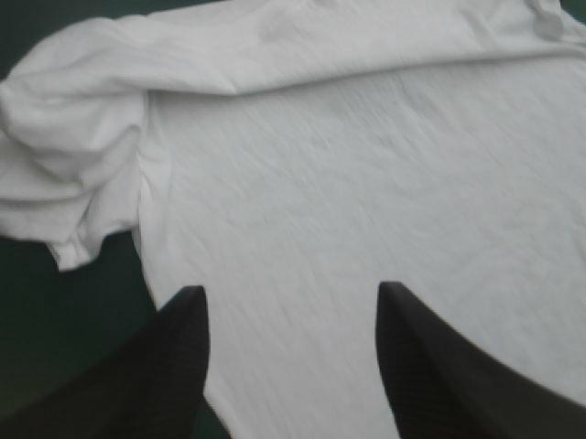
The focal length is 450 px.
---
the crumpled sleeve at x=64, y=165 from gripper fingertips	0.258 m
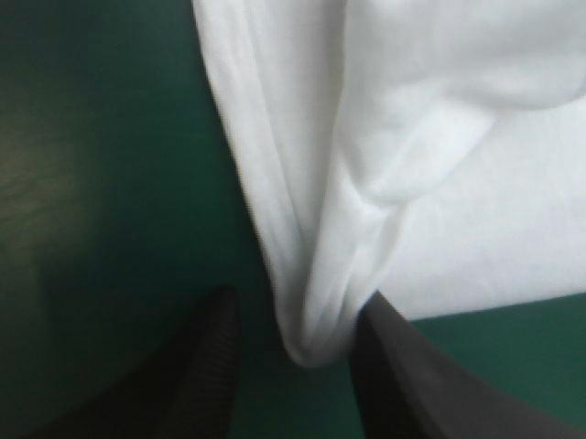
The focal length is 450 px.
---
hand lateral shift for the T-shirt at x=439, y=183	right by 0.036 m
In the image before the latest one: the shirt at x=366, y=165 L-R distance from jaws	right by 0.062 m
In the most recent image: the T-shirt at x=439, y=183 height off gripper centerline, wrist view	up by 0.035 m
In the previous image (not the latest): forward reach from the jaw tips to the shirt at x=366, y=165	0.242 m
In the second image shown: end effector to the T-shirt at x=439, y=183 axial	0.005 m
